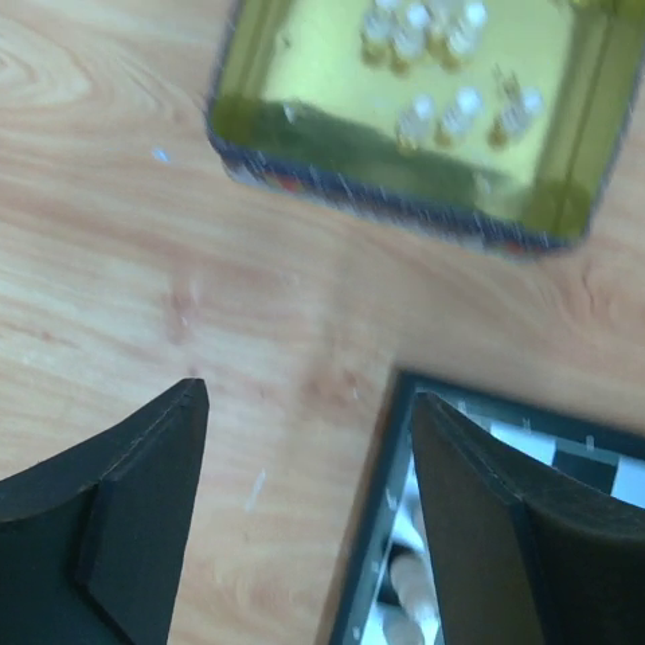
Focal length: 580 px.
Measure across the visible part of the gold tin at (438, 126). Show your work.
Real size ≈ 17.7 cm
Edge pixels: (208, 126), (625, 126)
Size in pixels = 625 - 208 = 417 px
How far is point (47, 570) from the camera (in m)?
0.06
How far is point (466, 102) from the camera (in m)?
0.26
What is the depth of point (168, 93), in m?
0.29
